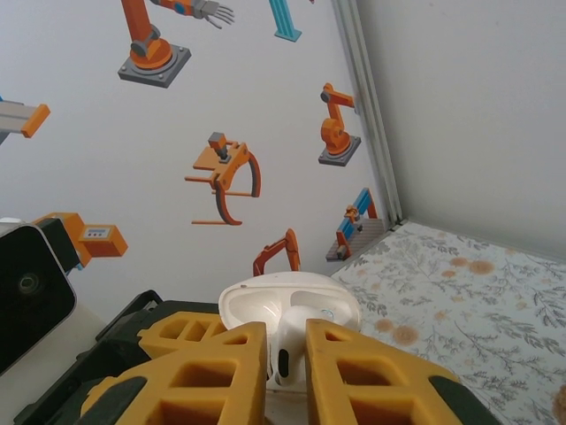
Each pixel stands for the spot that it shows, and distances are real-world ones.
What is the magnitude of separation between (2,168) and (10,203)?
0.05 metres

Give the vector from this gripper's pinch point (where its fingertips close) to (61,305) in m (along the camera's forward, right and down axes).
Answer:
(0.040, -0.086, 0.002)

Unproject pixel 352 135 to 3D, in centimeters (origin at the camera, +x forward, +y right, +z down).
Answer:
(80.9, 15.9, -17.8)

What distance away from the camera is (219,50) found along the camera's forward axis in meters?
0.62

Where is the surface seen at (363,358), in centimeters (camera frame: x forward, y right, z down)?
(7.1, 1.6, 3.0)

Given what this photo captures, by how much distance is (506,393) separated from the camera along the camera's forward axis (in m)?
0.42

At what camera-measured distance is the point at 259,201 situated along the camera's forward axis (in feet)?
2.38

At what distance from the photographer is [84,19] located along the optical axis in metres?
0.52

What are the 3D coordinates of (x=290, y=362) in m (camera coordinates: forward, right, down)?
(0.094, 0.002, 0.041)

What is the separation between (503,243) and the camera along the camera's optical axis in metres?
0.68

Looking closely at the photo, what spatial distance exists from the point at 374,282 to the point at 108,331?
602 mm

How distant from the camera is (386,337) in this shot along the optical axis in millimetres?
555

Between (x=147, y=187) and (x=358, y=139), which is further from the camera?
(x=358, y=139)

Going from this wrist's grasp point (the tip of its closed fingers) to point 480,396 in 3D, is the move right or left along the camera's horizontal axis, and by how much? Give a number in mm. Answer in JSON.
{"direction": "right", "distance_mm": 243}

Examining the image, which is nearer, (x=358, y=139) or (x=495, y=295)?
(x=495, y=295)

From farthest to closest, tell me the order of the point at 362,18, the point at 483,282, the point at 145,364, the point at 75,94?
the point at 362,18 > the point at 483,282 > the point at 75,94 > the point at 145,364

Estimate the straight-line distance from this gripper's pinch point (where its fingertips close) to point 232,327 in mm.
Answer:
27

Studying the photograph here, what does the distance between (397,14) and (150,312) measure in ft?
2.43

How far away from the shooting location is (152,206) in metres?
0.62

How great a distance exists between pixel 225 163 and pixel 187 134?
89mm

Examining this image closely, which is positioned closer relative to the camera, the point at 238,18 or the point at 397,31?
the point at 238,18

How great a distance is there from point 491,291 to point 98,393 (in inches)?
23.97

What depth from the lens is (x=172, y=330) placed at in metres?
0.14

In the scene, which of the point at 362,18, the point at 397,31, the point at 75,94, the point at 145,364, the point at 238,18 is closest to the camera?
the point at 145,364

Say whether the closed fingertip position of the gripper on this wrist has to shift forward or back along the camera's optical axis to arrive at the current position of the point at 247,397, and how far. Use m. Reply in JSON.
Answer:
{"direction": "back", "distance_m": 0.035}

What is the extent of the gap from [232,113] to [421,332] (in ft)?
1.65

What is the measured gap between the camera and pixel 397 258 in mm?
726
